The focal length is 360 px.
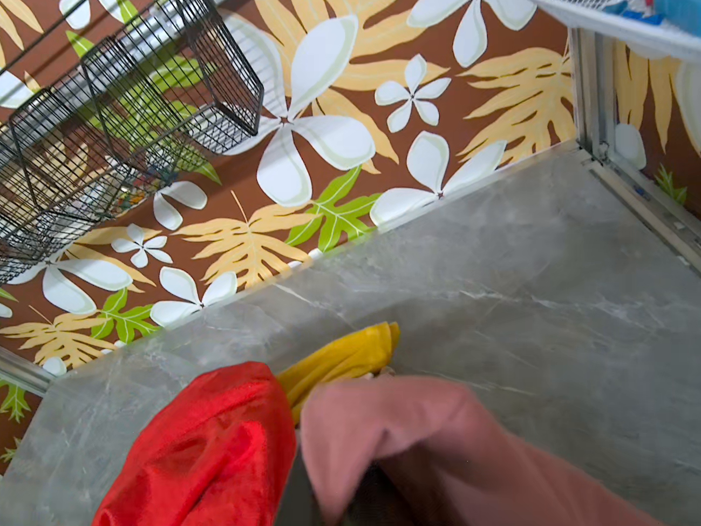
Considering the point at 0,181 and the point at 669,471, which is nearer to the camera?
the point at 669,471

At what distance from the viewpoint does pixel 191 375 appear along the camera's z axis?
60.0 centimetres

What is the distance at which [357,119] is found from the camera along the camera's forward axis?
1.644ft

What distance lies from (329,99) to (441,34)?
15.5 centimetres

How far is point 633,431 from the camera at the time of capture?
12.67 inches

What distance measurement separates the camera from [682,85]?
372 millimetres

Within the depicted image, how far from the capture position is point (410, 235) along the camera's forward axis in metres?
0.56

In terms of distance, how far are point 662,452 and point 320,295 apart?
15.80 inches

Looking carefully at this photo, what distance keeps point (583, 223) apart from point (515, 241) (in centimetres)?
7.4

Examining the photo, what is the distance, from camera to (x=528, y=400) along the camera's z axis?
1.202 feet

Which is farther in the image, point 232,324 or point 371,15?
point 232,324

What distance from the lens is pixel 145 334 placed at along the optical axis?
774 mm

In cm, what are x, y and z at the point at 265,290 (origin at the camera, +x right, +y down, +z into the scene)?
(-15.3, 4.5, 64.2)

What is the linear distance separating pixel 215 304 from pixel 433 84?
52.6cm

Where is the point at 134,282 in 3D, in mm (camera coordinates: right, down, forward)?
(-416, 34, 670)

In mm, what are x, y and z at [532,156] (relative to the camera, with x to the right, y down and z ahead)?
(274, -153, 566)

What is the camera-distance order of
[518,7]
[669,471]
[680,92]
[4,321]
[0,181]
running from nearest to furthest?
[669,471] → [680,92] → [518,7] → [0,181] → [4,321]

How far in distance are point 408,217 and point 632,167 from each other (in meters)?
0.30

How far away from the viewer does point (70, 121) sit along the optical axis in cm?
44.8

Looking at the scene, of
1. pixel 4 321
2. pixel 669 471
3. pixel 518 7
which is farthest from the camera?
pixel 4 321

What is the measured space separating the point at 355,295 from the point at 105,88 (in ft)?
1.34

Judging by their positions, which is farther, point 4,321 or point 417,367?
point 4,321

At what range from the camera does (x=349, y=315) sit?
20.64 inches
